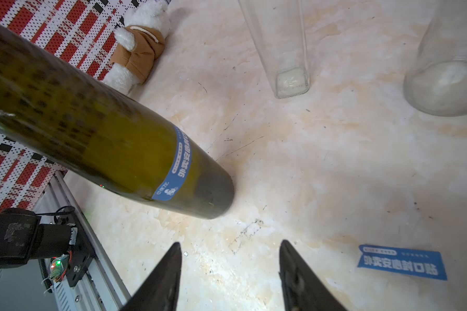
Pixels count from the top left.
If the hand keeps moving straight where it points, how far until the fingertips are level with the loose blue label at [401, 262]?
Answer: 4.4 cm
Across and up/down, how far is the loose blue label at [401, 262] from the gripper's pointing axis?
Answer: 16.4 cm right / 7.1 cm down
